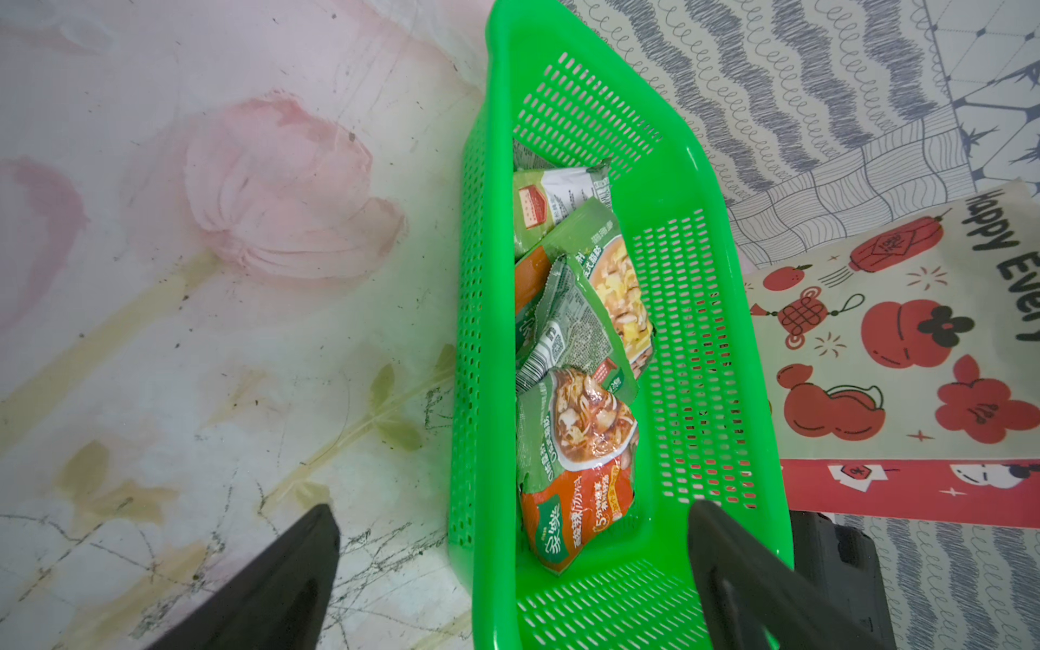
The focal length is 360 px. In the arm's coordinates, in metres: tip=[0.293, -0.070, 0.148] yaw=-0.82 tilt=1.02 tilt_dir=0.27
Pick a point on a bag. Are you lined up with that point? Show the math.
Bag: at (901, 348)
Going straight down, the gripper lands at: (366, 500)
Offset right in the image ≈ 0.320 m
Offset up in the image ≈ 0.090 m
Image right, in the arm's axes = (cos(yaw), sin(yaw)) = (cos(-0.82), sin(-0.82)) = (0.682, -0.731)
Image up, in the arm's axes = (-sin(yaw), cos(yaw)) = (0.731, 0.682)
Move = offset right × image right + offset up × image up = 0.320 × (0.682, -0.731) + 0.090 × (0.731, 0.682) = (0.284, -0.173) m
Goal = tip + move = (0.293, -0.070) + (0.284, -0.173) = (0.577, -0.243) m
Length of the move = √(0.284² + (-0.173)²) = 0.333 m
Lined up (within 0.02 m)? 0.333 ≥ 0.02, so no
